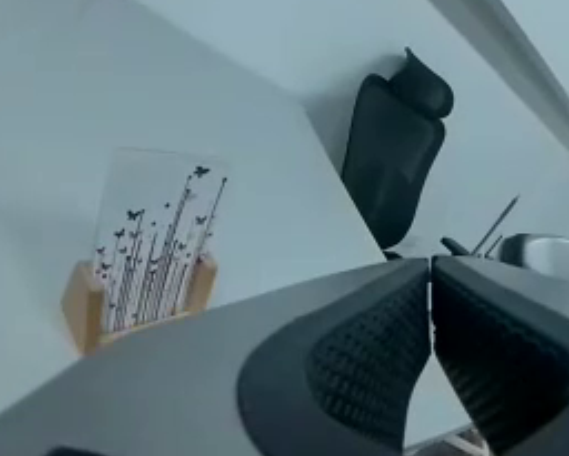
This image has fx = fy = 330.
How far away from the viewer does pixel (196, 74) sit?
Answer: 707 millimeters
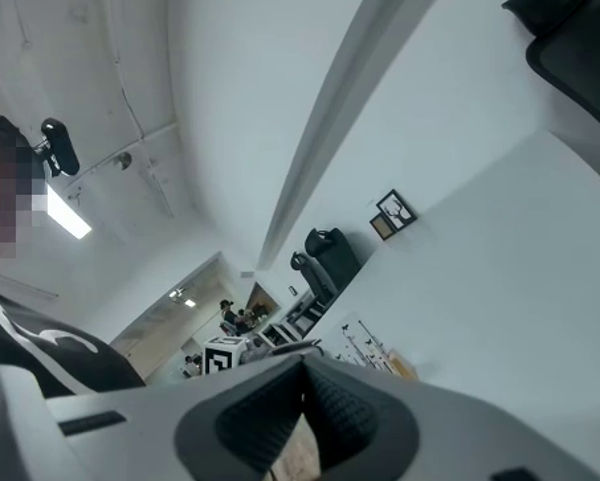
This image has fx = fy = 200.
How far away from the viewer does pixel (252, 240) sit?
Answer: 2253 millimeters
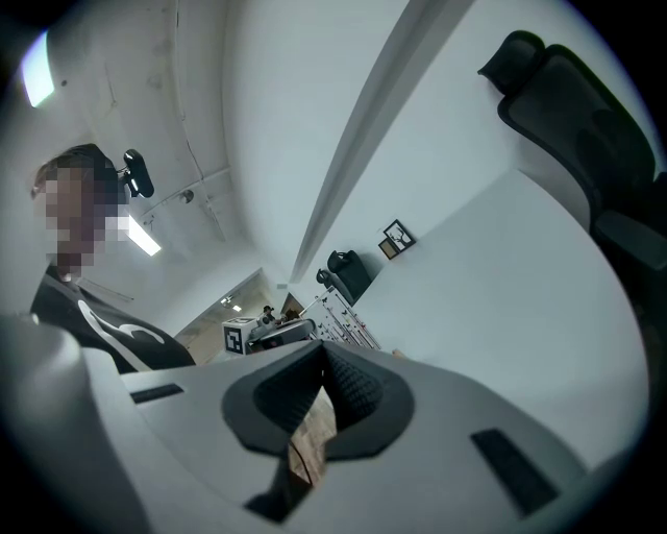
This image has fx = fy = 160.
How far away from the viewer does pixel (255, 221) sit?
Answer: 2146 millimeters
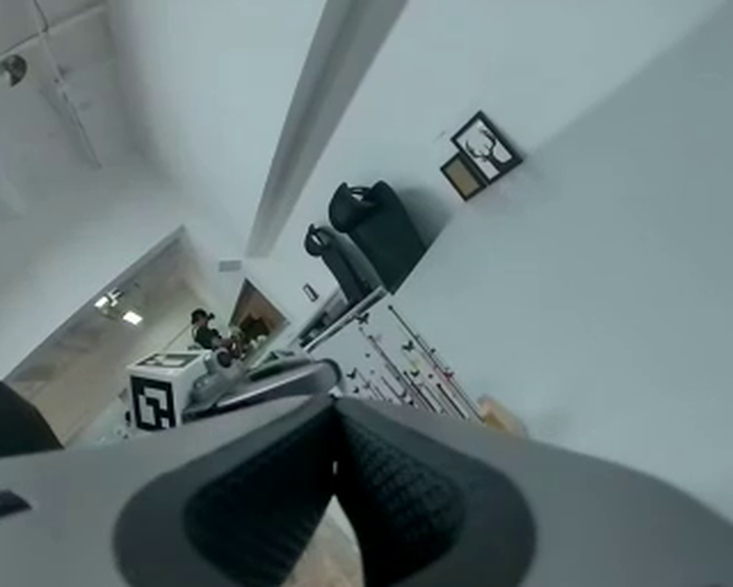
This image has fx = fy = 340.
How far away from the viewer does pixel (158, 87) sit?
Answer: 1596 millimeters
